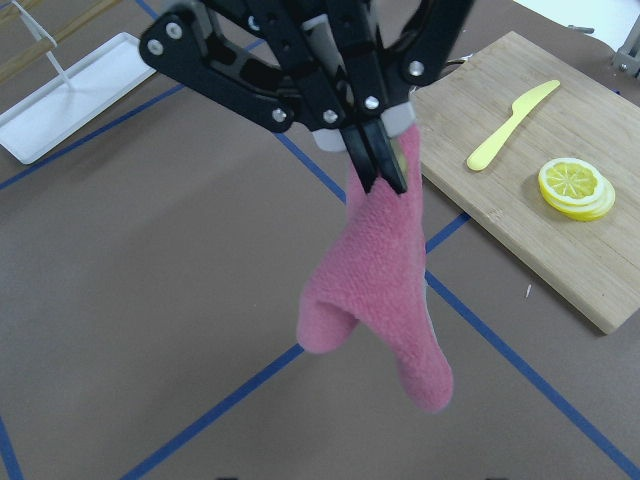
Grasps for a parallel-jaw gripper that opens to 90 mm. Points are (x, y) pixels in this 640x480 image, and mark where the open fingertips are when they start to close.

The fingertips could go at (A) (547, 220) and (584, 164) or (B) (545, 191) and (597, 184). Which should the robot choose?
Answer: A

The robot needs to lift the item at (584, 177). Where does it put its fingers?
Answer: [[528, 174], [617, 215]]

